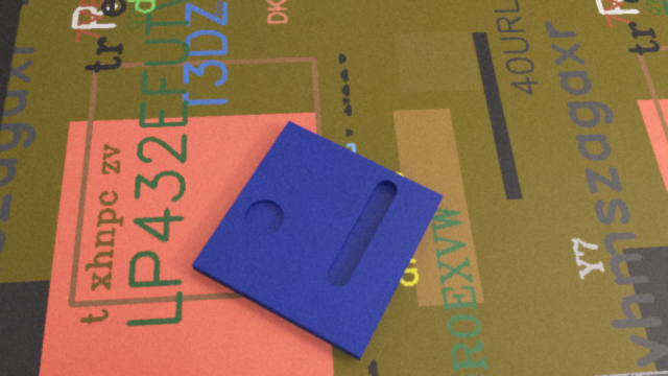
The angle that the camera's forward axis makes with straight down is 26 degrees.
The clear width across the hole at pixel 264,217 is 2.2 centimeters.
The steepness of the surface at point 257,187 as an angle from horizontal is 0 degrees.
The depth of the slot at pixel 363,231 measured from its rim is 0.6 centimeters.
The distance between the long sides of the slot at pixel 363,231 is 1.3 centimeters.
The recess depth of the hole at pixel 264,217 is 0.4 centimeters.
